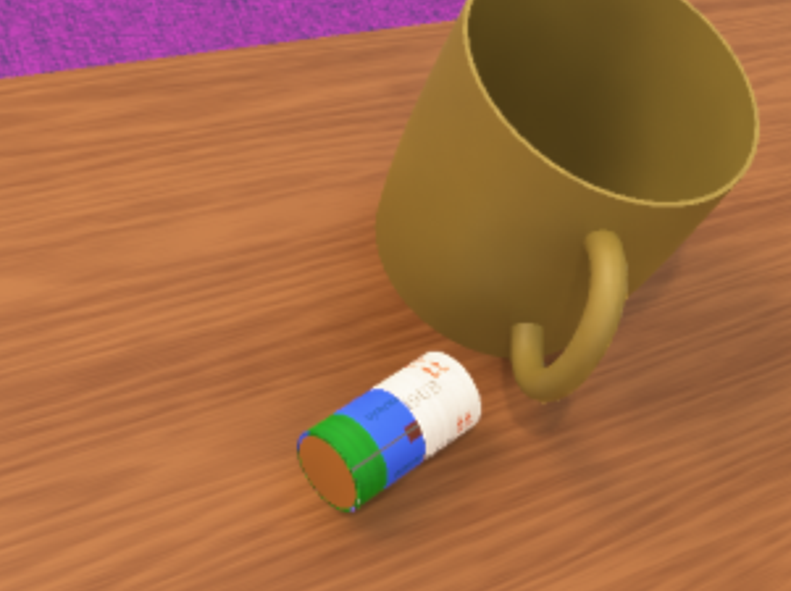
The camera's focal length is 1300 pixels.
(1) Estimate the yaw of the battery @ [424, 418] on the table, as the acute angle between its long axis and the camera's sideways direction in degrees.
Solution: about 41°
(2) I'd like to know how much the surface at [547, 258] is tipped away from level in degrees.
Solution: about 89°
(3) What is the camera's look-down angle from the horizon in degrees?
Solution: about 53°
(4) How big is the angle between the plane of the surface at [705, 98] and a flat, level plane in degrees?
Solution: about 90°
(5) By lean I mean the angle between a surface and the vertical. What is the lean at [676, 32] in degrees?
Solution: about 0°
